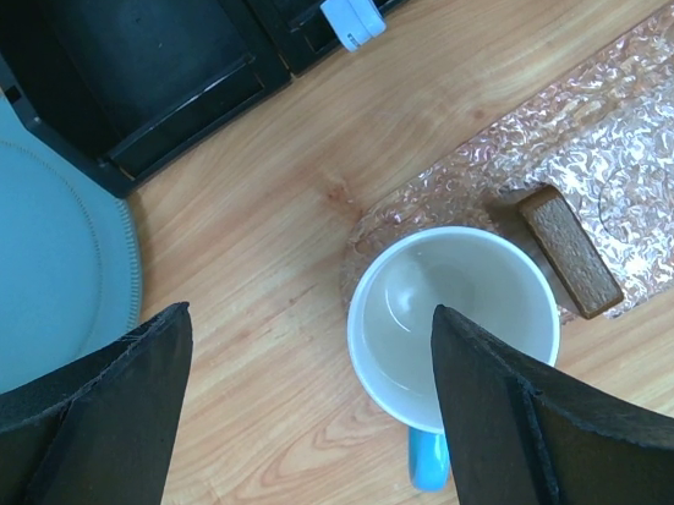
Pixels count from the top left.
Input: How far is the spot at (x=653, y=292) located from the spot at (x=121, y=476)?
1) 0.31 m
2) 0.15 m
Output: 1) 0.31 m
Input: Does the camera see the spot at (x=611, y=49) at a greater distance than the spot at (x=472, y=234)?
1) Yes
2) No
Output: 1) Yes
Input: Compare the depth of the spot at (x=121, y=476) and the spot at (x=62, y=313); which is closer to the camera?
1) the spot at (x=62, y=313)
2) the spot at (x=121, y=476)
Output: 2) the spot at (x=121, y=476)
Input: Report the depth value at the spot at (x=98, y=29).
1) 1.45 m
2) 0.32 m
3) 0.15 m
4) 0.68 m
Output: 2) 0.32 m
